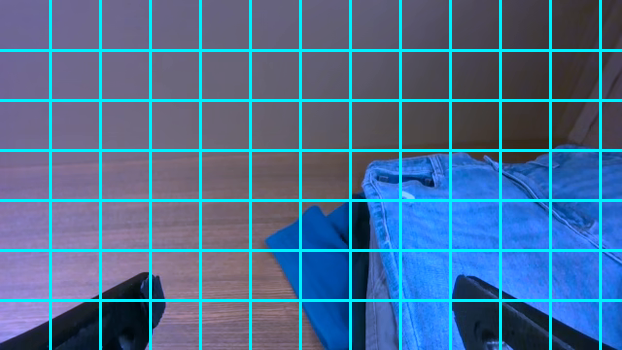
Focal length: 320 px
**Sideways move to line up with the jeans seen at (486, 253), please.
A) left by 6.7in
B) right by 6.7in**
B

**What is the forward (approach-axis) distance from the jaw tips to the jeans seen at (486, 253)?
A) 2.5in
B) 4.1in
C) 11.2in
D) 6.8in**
D

